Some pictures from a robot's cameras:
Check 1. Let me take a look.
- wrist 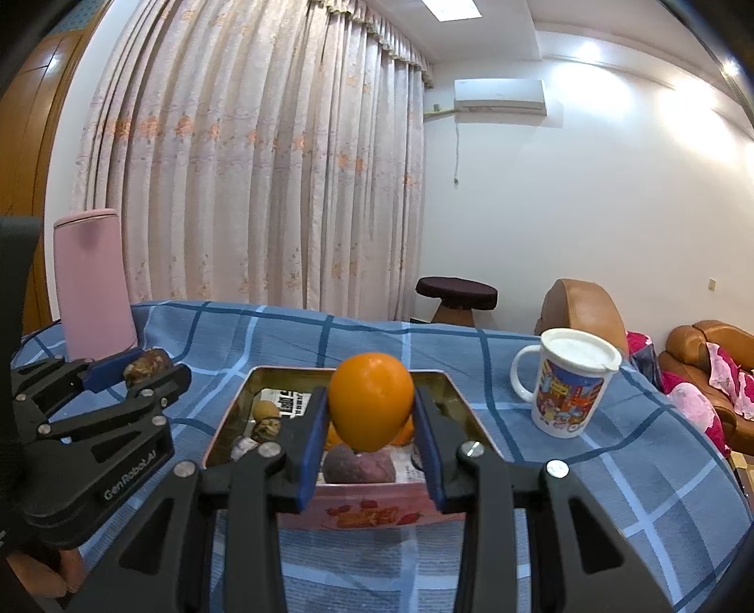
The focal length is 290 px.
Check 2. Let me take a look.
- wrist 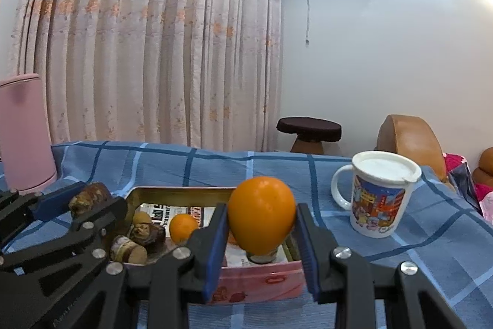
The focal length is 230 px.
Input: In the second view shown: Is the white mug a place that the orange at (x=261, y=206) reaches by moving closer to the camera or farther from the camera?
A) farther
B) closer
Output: A)
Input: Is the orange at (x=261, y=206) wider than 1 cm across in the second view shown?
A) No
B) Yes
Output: B)
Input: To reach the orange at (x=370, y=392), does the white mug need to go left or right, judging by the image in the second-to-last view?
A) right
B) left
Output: B)
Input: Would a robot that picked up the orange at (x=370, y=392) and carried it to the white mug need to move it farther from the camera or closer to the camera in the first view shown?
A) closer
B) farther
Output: B)
